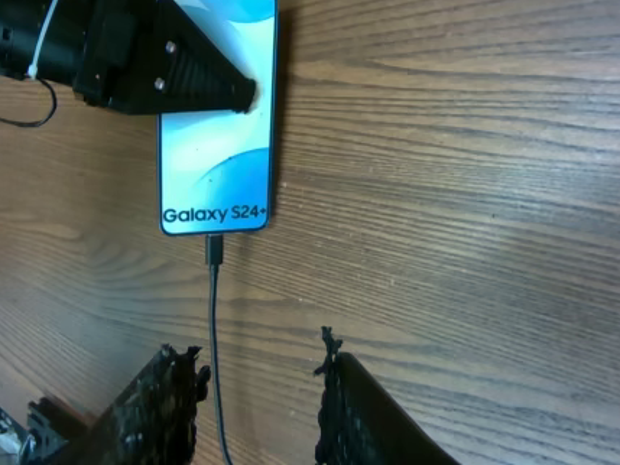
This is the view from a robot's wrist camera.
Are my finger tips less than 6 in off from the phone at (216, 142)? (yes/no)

no

